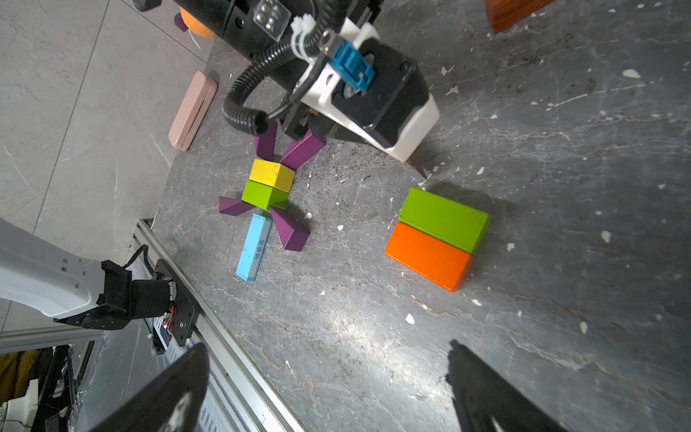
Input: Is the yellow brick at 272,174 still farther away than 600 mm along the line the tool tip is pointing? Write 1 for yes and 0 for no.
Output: 0
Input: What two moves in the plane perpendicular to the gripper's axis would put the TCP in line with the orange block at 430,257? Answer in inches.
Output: Aligning the claw with the orange block at 430,257 in the gripper's frame takes 2.9 in right and 0.9 in down.
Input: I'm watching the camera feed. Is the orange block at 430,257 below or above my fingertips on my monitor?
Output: In the photo, the orange block at 430,257 is above the fingertips.
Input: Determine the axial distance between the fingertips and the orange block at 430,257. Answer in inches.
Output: Counting only the direction the gripper points, the orange block at 430,257 is ahead of the jaw tips by 3.6 in.
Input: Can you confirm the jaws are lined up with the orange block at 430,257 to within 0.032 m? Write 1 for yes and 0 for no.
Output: 0
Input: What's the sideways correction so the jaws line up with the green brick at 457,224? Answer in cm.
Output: The left/right gap between the gripper fingers and the green brick at 457,224 measures 9.1 cm right.
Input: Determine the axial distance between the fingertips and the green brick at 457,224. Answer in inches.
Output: Depth-wise, along the approach, the green brick at 457,224 lies in front of the fingers by 3.8 in.
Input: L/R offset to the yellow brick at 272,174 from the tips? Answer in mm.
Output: The sideways correction needed to align the end effector with the yellow brick at 272,174 is 82 mm left.
